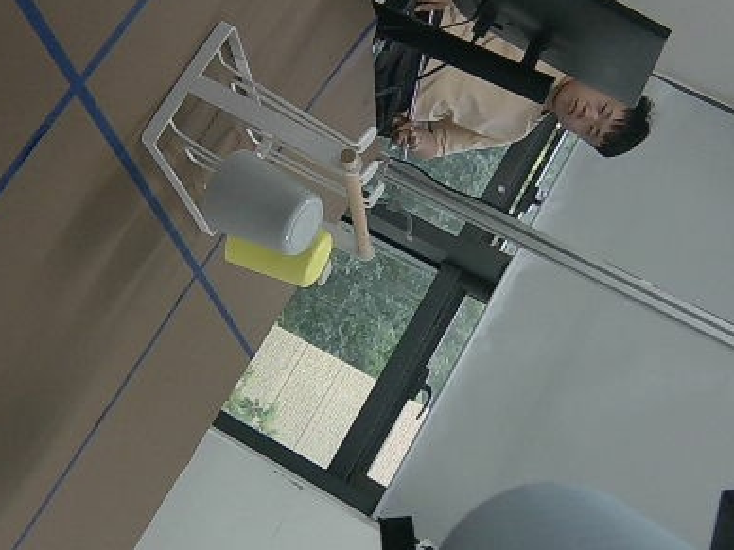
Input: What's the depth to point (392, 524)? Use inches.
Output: 12.0 inches
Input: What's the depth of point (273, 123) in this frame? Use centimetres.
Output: 74.4 centimetres
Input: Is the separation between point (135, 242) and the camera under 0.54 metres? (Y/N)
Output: N
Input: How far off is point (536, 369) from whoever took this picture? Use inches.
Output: 106.4 inches
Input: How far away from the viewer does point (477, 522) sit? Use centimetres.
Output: 22.5 centimetres
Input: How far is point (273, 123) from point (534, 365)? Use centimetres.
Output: 209.0 centimetres
